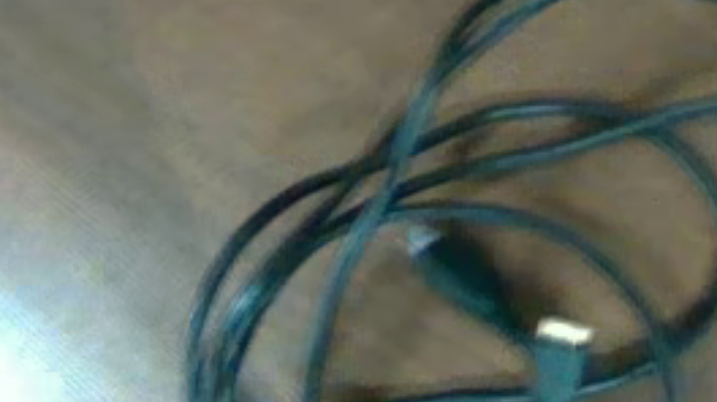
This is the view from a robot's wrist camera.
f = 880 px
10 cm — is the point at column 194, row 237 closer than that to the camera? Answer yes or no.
No

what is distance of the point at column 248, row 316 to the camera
31.8 cm

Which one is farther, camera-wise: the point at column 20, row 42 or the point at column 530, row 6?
The point at column 20, row 42

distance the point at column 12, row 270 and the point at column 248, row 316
10.5 cm

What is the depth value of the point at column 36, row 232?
35.9 cm

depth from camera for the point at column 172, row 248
33.8 cm

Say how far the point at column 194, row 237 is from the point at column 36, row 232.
6.8 cm

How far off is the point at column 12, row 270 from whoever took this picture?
35.8 cm

